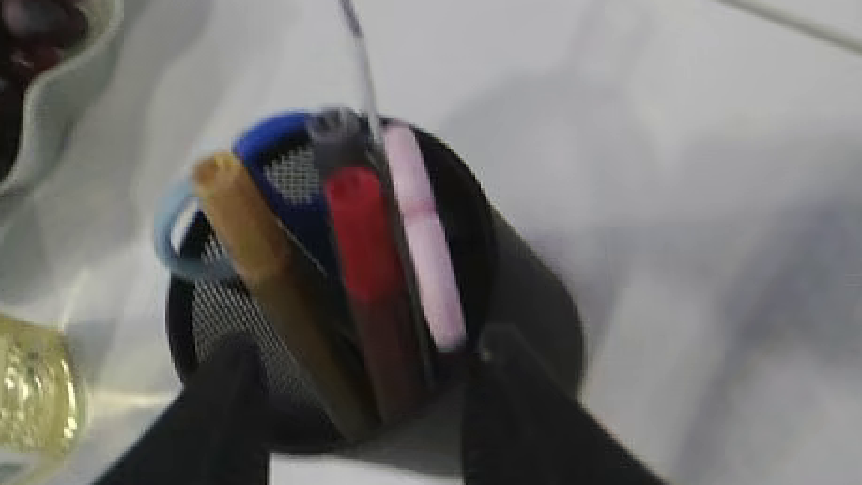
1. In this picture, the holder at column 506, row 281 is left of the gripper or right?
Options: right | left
right
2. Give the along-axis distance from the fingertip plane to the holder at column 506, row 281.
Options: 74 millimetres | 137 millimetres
74 millimetres
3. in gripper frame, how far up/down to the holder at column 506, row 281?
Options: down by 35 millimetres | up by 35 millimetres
down by 35 millimetres
